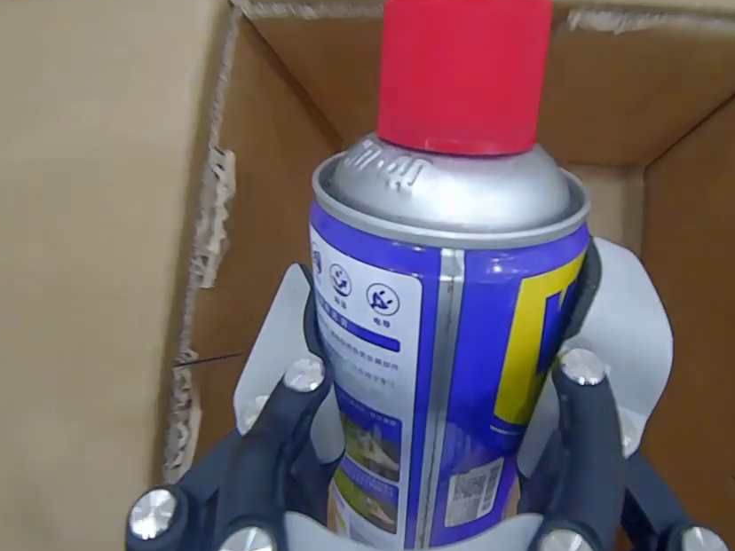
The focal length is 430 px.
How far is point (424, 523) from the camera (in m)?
0.11
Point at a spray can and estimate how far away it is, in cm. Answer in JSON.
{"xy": [441, 350], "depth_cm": 8.5}
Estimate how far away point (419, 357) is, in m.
0.09
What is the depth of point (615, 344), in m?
0.09
